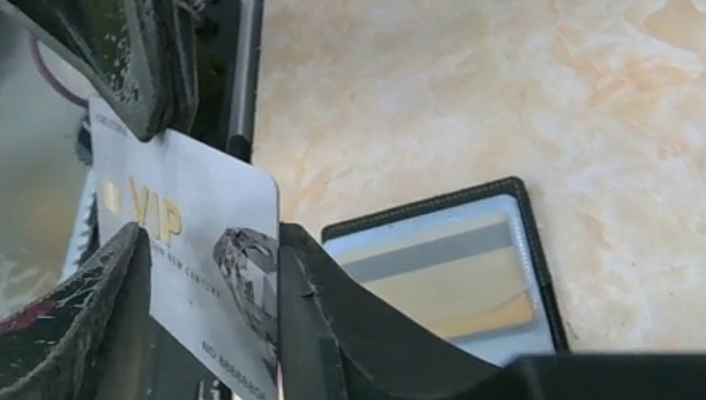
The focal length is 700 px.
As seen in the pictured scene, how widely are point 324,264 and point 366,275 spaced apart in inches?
8.97

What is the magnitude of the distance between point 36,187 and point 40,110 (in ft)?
0.302

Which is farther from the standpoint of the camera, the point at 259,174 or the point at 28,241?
the point at 28,241

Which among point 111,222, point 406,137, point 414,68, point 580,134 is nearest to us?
point 111,222

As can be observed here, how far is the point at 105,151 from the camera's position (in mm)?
179

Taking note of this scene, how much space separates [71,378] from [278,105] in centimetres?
39.3

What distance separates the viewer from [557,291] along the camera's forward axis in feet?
1.046

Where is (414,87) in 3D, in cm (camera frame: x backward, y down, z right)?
(-41.5, -6.6, 3.5)

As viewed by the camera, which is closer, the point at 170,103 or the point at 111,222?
the point at 170,103

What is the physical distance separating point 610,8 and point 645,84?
0.187 ft

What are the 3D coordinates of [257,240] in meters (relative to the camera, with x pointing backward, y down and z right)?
(-0.130, 0.007, -0.018)

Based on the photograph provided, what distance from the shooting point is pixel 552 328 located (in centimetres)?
30.7

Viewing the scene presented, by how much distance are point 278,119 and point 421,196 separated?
12.2 cm

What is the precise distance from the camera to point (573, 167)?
1.139 feet

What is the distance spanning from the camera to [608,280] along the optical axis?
0.314 m

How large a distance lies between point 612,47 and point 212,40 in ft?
0.892

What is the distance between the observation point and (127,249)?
12.1cm

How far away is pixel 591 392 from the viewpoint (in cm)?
3.7

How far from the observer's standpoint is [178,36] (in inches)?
5.82

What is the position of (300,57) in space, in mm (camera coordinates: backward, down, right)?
(-471, -98, -36)

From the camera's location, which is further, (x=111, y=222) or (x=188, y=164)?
(x=111, y=222)

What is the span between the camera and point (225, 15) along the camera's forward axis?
52.0cm

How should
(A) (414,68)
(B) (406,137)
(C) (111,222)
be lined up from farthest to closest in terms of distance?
(A) (414,68)
(B) (406,137)
(C) (111,222)
